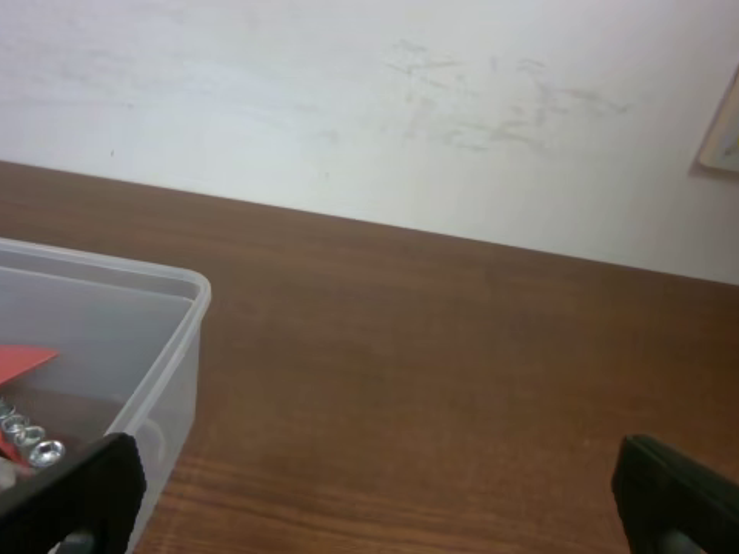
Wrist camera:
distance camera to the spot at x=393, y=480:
0.299 meters
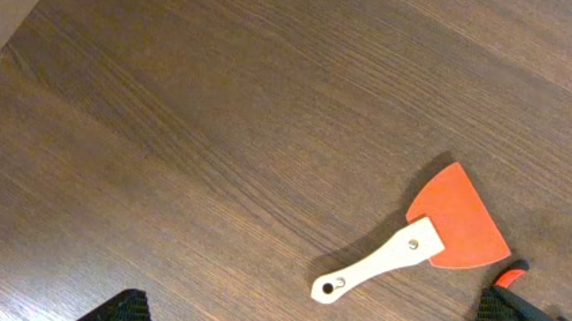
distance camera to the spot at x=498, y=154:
0.423 meters
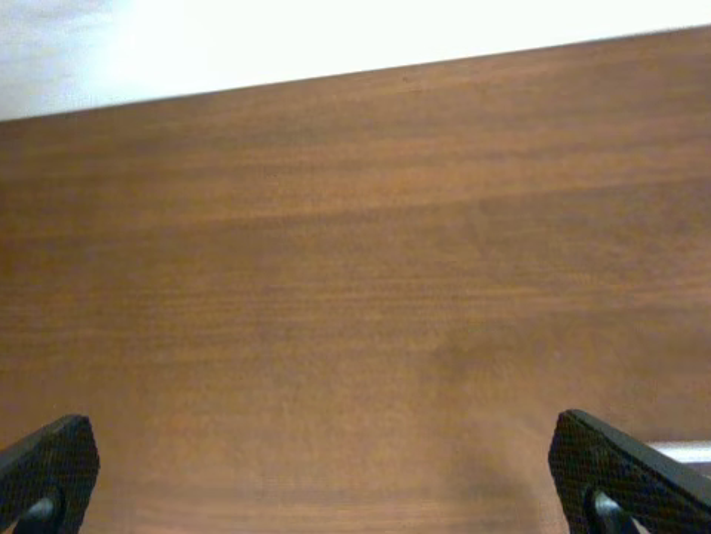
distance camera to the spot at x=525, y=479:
0.362 meters
